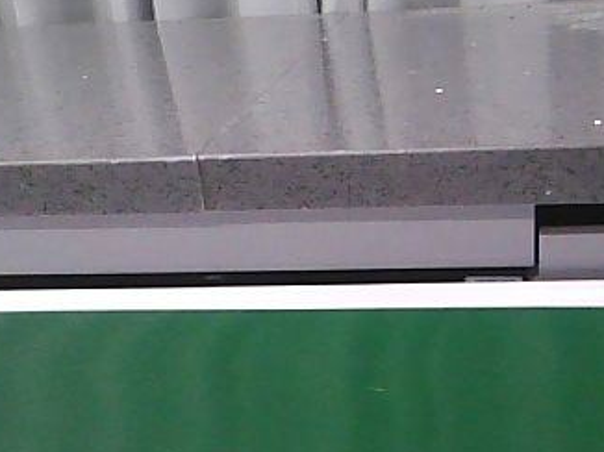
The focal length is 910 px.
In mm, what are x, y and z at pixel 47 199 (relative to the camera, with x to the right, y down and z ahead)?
(-173, -17, 646)

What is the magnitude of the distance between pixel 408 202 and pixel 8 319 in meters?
0.26

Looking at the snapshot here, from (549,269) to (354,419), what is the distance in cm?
30.7

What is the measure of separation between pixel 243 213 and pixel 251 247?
0.085 feet

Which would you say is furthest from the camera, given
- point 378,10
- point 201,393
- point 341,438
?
point 378,10

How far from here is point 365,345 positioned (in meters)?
0.40

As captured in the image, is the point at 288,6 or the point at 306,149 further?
the point at 288,6

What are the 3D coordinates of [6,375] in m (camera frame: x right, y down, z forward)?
(-0.130, 0.066, 0.414)

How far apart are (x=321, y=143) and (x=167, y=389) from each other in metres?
0.27

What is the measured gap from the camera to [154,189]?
2.056ft

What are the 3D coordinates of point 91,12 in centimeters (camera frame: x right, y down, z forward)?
(-28.1, -28.7, 129.6)

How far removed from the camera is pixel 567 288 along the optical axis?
23.32 inches

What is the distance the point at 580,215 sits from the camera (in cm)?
61.0

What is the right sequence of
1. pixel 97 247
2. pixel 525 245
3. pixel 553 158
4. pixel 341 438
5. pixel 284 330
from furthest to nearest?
pixel 97 247 → pixel 525 245 → pixel 553 158 → pixel 284 330 → pixel 341 438

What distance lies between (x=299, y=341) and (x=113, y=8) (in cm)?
93.7

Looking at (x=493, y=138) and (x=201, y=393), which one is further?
(x=493, y=138)

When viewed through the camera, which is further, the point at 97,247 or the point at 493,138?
the point at 97,247

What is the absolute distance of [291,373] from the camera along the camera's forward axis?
1.275 feet

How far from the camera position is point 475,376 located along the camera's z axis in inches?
14.51

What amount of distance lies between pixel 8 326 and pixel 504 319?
0.792ft

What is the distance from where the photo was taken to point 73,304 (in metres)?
0.64

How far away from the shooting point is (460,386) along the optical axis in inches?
14.32

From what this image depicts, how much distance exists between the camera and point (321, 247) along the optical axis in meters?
0.63
